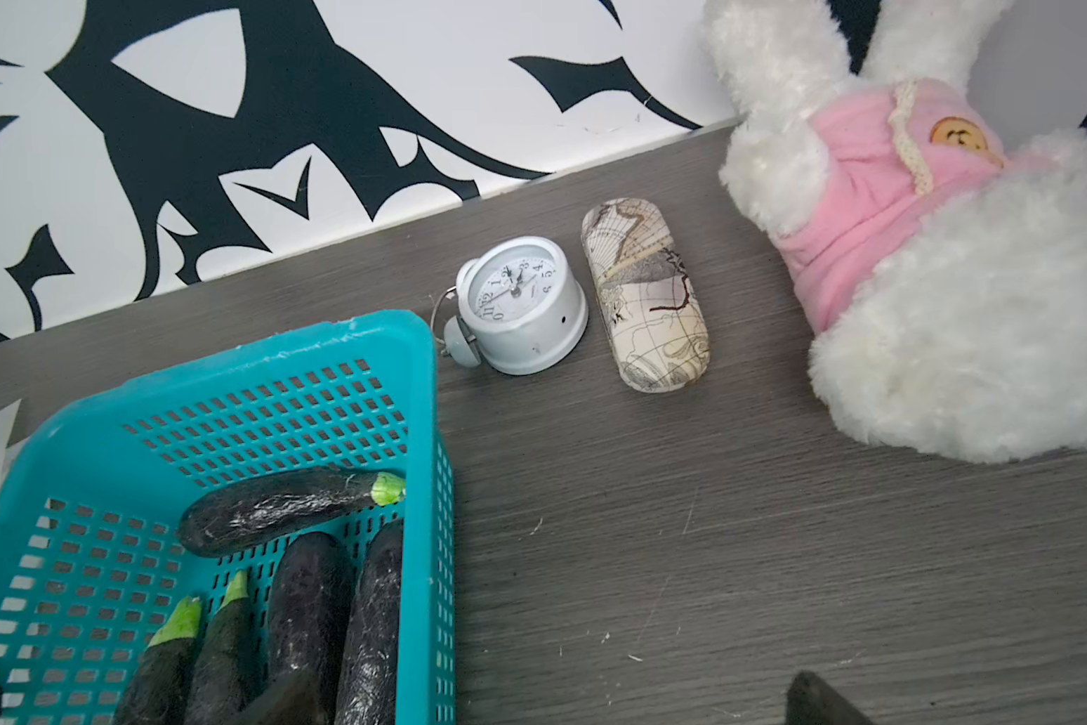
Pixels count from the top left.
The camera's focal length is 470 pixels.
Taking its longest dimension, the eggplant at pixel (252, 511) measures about 0.140 m.
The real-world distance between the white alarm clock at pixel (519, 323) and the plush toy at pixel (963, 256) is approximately 0.223 m.
